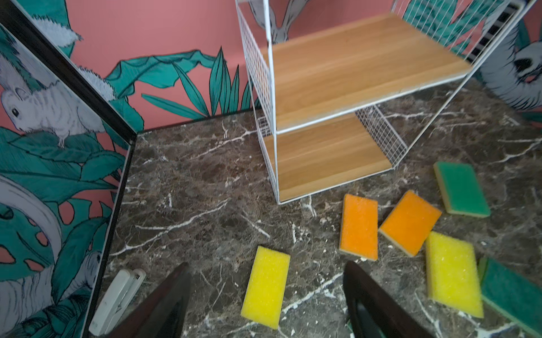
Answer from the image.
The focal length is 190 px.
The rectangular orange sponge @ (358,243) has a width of 7.3 centimeters.
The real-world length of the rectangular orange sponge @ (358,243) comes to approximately 11.7 centimeters.
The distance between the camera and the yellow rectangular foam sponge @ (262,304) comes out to 34.4 centimeters.
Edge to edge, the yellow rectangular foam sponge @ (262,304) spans 6.8 centimeters.
